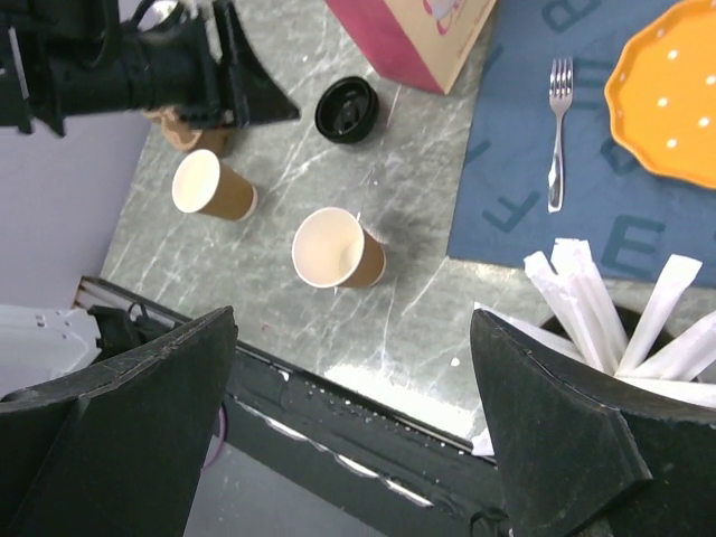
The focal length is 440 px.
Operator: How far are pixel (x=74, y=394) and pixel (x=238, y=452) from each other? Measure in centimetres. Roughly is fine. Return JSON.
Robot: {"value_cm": 56}
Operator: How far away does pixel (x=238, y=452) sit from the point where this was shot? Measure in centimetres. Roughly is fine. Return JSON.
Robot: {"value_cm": 58}
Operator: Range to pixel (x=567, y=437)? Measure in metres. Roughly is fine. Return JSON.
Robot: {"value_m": 0.08}
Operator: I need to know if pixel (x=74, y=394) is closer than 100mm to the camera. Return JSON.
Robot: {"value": true}
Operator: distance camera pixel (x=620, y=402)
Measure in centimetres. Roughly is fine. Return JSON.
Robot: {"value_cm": 7}
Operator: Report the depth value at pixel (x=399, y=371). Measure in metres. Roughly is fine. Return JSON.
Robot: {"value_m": 0.50}
